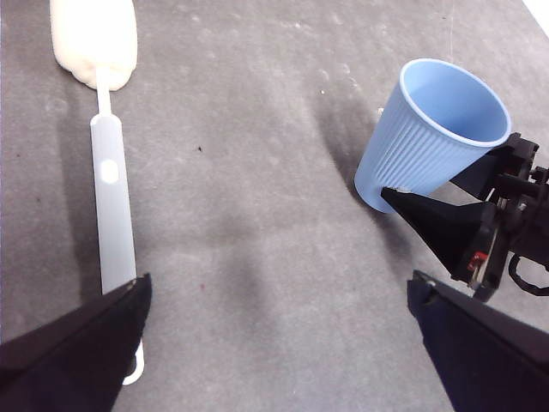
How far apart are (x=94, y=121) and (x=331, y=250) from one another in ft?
0.640

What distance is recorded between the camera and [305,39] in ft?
1.397

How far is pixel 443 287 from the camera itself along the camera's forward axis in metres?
0.117

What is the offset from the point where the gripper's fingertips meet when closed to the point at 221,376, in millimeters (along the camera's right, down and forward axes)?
(-35, 75, 101)

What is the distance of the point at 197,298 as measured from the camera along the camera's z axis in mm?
248

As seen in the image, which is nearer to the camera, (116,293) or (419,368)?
(116,293)

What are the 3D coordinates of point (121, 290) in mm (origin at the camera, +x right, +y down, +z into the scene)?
(-47, 25, 115)

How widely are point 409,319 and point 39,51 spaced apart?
0.343 metres

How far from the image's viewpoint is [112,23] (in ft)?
0.835

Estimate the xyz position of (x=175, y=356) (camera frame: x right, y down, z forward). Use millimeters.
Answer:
(-61, 87, 227)

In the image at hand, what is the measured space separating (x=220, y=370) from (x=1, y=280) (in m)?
0.129

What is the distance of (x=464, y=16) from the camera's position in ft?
2.152

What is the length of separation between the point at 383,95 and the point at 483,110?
0.158 meters

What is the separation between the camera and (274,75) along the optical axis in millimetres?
377

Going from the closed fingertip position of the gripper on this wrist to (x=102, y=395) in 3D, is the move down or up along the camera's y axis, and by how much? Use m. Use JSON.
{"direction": "down", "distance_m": 0.022}

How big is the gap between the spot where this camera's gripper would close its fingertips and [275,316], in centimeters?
14.2

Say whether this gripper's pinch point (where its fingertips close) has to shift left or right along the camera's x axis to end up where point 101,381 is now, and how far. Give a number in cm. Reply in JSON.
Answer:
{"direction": "left", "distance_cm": 4.6}

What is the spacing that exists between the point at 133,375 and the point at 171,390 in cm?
2.3

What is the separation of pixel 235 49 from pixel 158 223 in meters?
0.198

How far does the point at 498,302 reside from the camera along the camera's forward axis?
37.5 centimetres

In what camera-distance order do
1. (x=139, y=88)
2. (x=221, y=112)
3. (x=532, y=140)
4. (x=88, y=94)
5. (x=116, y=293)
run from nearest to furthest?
(x=116, y=293) < (x=88, y=94) < (x=139, y=88) < (x=221, y=112) < (x=532, y=140)

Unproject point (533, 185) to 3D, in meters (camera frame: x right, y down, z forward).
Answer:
(0.172, -0.014, 0.266)

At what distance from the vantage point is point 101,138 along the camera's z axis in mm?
253

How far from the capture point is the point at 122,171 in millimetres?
252

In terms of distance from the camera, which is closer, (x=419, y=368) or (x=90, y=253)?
(x=90, y=253)

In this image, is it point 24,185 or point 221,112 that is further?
point 221,112

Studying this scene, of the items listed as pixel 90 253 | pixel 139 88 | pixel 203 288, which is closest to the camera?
pixel 90 253
